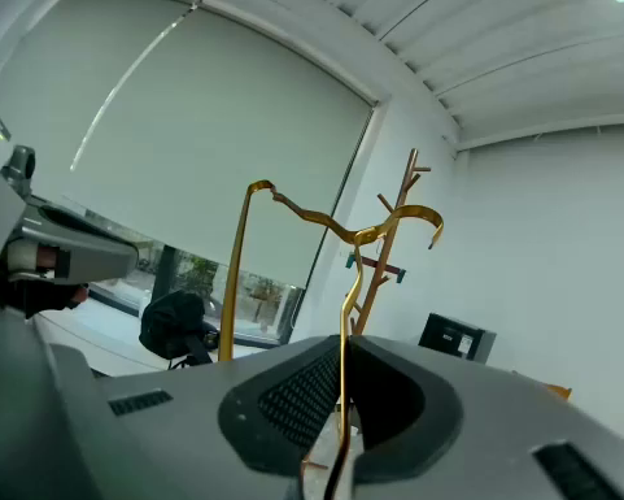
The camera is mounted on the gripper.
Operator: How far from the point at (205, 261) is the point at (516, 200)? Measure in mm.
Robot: Around 2435 millimeters
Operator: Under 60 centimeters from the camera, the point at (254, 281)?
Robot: No
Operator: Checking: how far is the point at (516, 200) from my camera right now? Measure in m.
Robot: Around 1.023 meters
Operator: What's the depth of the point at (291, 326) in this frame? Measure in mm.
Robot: Around 1440 millimeters
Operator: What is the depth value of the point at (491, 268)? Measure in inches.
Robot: Around 44.6 inches
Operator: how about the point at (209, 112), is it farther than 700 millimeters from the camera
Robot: Yes
